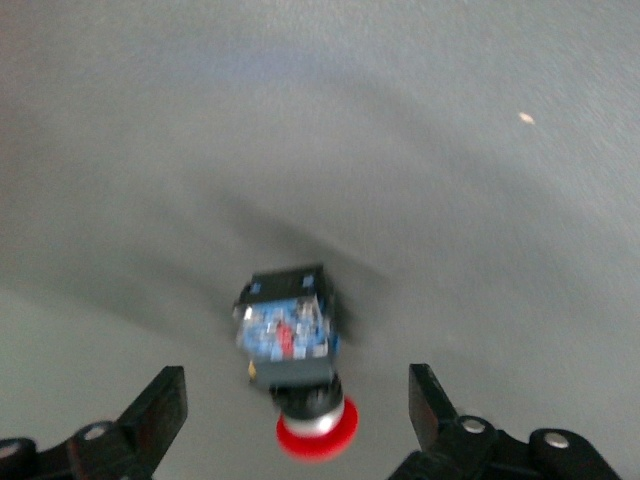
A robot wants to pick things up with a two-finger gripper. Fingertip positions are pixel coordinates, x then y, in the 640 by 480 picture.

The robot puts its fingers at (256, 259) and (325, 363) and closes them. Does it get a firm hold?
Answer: No

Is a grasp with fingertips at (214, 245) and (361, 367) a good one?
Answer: No

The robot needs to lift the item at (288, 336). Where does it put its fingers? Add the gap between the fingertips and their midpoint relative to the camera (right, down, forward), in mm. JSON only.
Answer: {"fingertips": [[237, 355], [366, 340]], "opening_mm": 60, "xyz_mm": [-10, 46, 173]}

